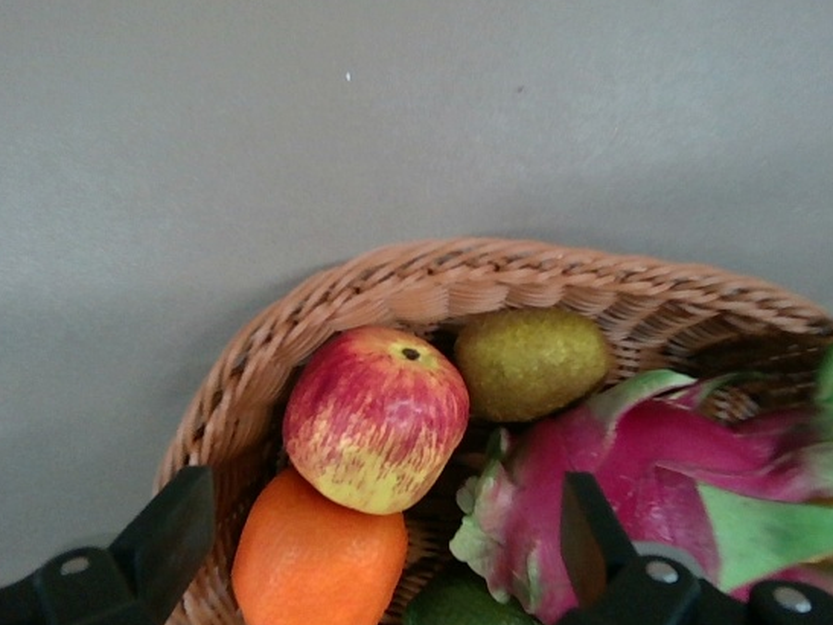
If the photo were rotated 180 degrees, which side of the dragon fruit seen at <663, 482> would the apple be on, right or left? right
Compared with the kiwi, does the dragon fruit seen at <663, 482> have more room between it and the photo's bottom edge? no
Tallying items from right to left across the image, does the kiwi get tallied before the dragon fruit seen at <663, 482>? no
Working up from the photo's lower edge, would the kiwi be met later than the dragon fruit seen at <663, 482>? yes
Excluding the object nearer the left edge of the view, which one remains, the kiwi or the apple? the kiwi
